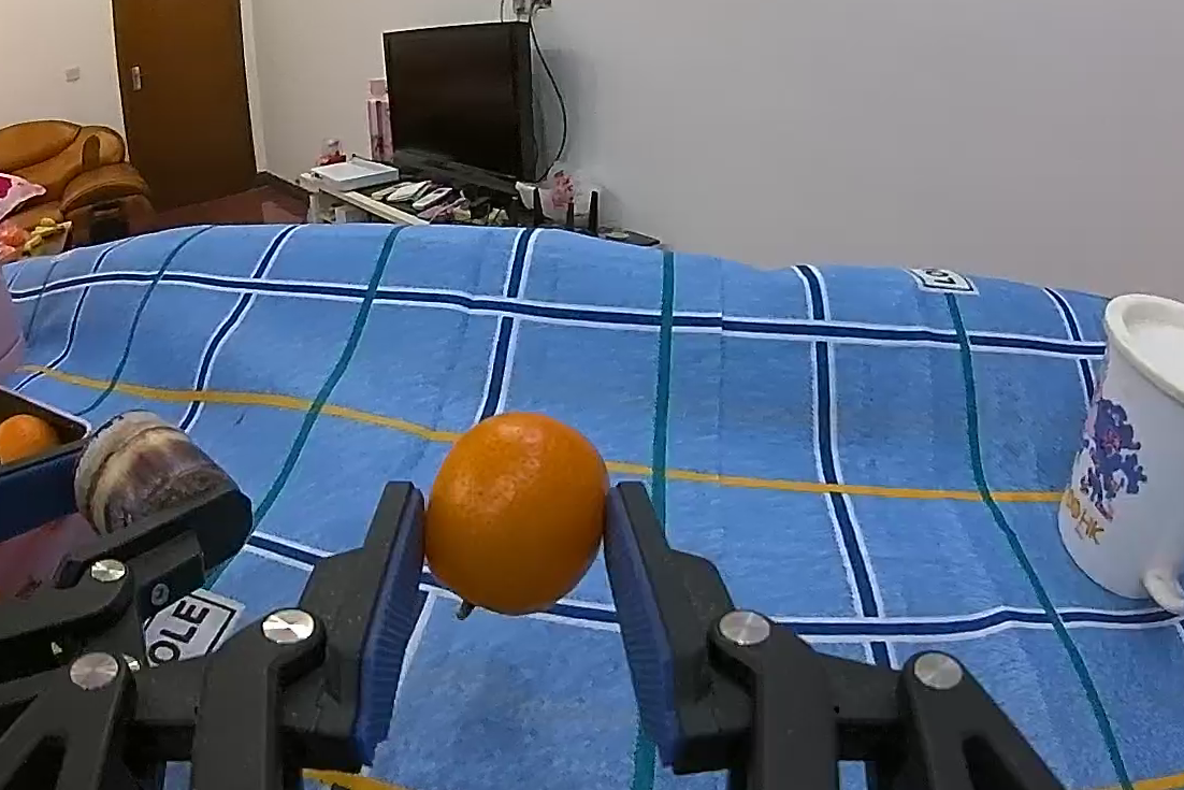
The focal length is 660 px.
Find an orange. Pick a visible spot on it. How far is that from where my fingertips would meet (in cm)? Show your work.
Where the fingertips would meet: pixel (514, 513), depth ≈ 12.9 cm
Orange: pixel (522, 485), depth ≈ 11.5 cm
Ahead = object depth - fingertip depth = 11.5 - 12.9 = -1.4 cm
Right of the fingertips ≈ 0.1 cm
Down from the fingertips ≈ -0.9 cm
Straight-line distance = √(ahead² + right² + down²) = √((-1.4)² + 0.1² + (-0.9)²) = 1.7 cm
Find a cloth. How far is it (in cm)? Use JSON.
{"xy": [821, 432], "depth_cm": 26.9}
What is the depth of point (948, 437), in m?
0.251
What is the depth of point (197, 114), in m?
3.839
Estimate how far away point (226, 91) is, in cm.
390.0
